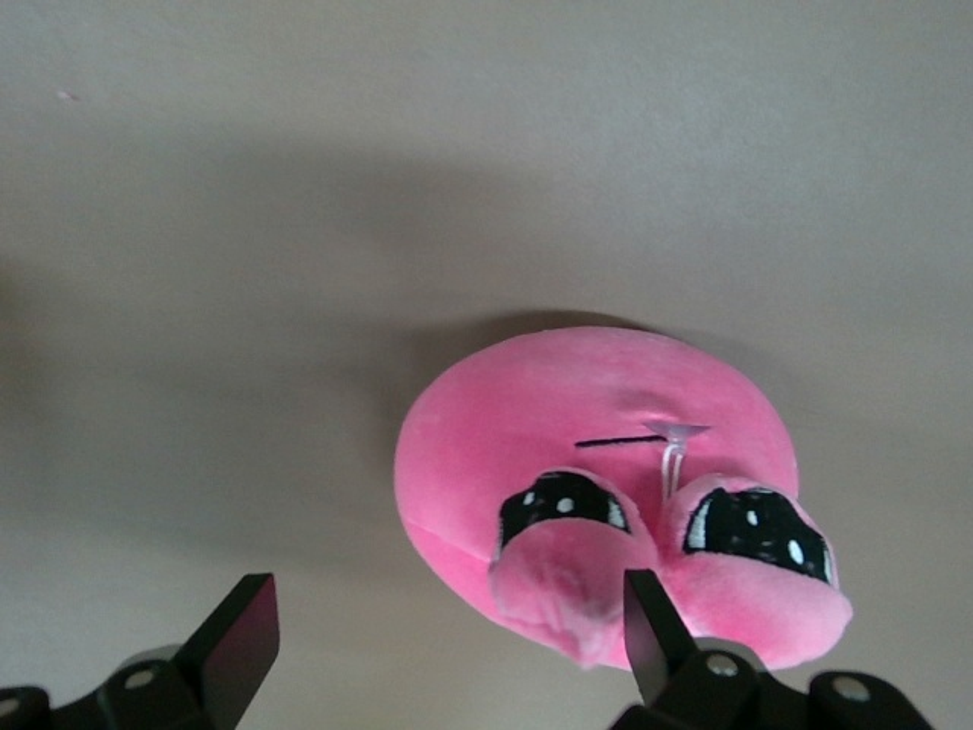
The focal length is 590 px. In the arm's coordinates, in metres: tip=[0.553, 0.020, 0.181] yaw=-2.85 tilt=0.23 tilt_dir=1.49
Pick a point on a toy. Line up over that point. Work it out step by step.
Toy: pixel (569, 457)
Where the gripper would land: (475, 462)
Gap right in the picture ≈ 0.035 m
Gap up in the picture ≈ 0.008 m
Picture right, in the arm's axes = (cos(yaw), sin(yaw)) = (cos(-2.85), sin(-2.85)) = (-0.958, -0.287)
Picture up, in the arm's axes = (-sin(yaw), cos(yaw)) = (0.287, -0.958)
Move = gap right * picture right + gap up * picture up = 0.035 * (-0.958, -0.287) + 0.008 * (0.287, -0.958) = (-0.031, -0.018) m
Target = tip + move = (0.553, 0.020) + (-0.031, -0.018) = (0.522, 0.002) m
Distance to move = sqrt((-0.031)^2 + (-0.018)^2) = 0.036 m
Lined up before the move (within 0.02 m)? 0.036 >= 0.02, so no
